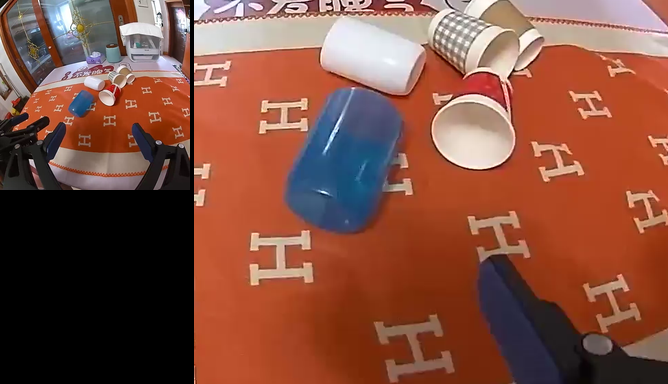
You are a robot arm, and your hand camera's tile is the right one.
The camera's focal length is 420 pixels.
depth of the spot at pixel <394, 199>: 35.4 centimetres
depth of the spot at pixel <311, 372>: 26.0 centimetres
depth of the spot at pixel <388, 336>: 28.7 centimetres
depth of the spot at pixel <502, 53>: 45.1 centimetres
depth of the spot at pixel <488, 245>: 34.6 centimetres
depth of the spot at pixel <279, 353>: 26.2 centimetres
